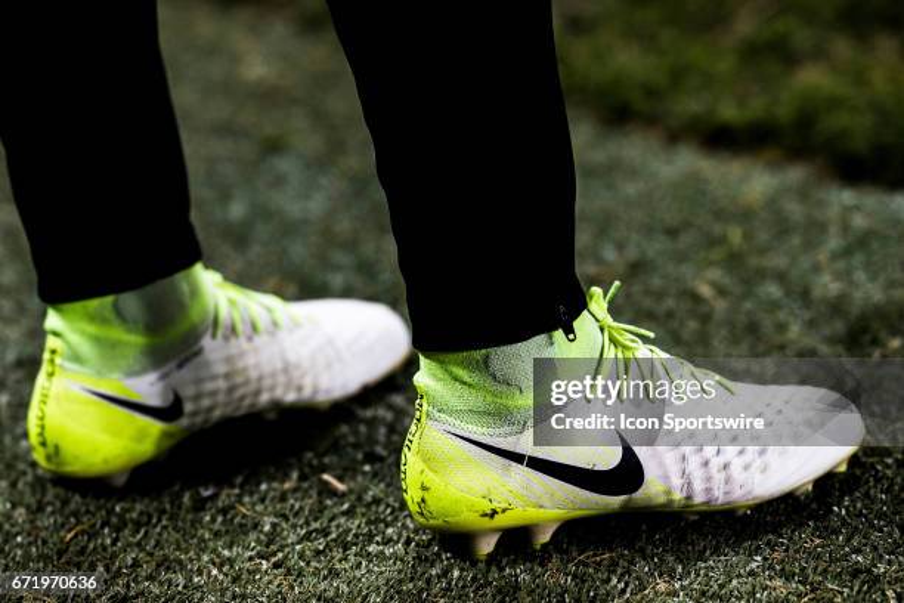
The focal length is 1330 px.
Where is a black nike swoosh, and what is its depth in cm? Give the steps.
Pixel: (579, 475)
Edges: (446, 432), (643, 481)
Span in pixels = √((643 − 446)² + (481 − 432)²) = 203 px
Physical span ≈ 12.9 cm
Depth = focal length × physical span / span in pixels = 1330 × 12.9 / 203 = 84.5 cm
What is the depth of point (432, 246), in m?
0.76
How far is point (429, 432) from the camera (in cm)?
83.8
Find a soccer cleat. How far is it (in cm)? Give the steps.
Pixel: (573, 484)
Edges: (405, 444), (853, 452)
Span in pixels = √((853 − 405)² + (452 − 444)²) = 448 px
Physical span ≈ 28.3 cm
Depth = focal length × physical span / span in pixels = 1330 × 28.3 / 448 = 84.0 cm
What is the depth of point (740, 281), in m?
1.24
